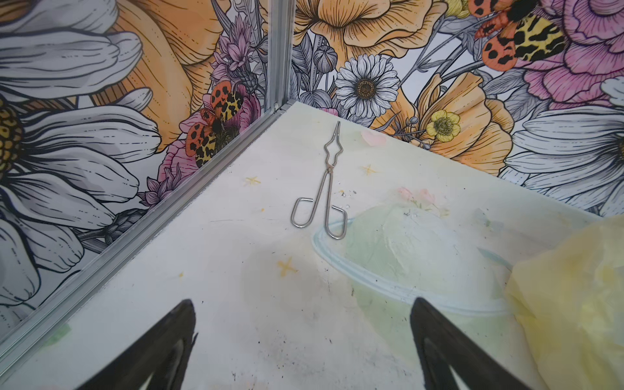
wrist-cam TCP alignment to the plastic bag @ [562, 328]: 9.6 in right; 4.5 in down
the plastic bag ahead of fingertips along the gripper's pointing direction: 2.5 in
